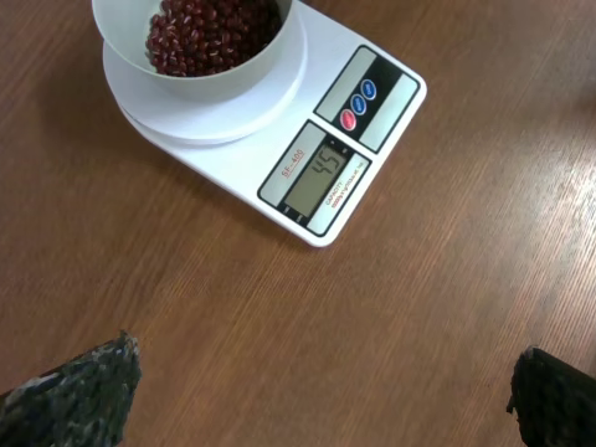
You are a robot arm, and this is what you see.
Prompt: Work out how far pixel (407, 94) is from the camera's viewpoint. Round it.
Response: 30 cm.

Prompt: What is the distance between the camera and pixel (328, 355)? Round it.
Response: 28 cm.

Prompt: What's the distance to pixel (358, 163) from the camera position? Round it.
Response: 29 cm.

Prompt: What depth does the camera see pixel (328, 324) at? Round it.
Response: 28 cm.

